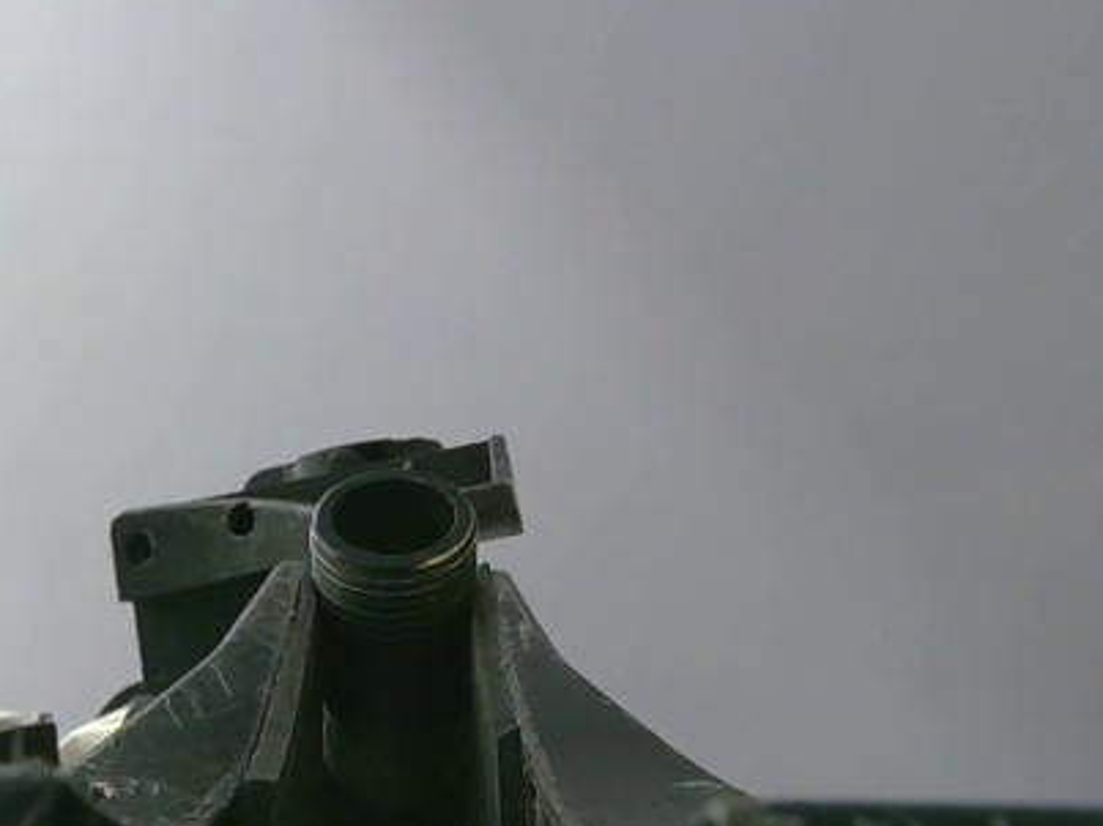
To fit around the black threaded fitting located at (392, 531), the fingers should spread 1.6 cm.
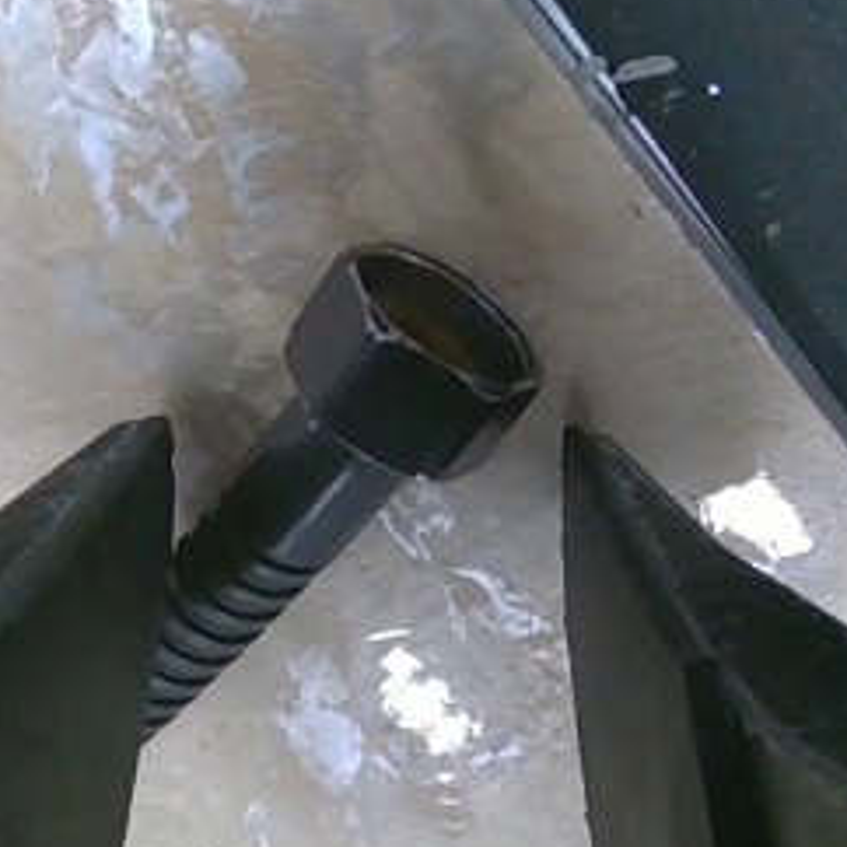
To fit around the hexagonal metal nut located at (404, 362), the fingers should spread 2.3 cm.
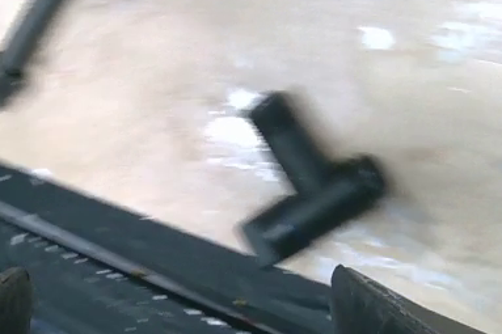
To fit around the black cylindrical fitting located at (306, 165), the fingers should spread 1.6 cm.
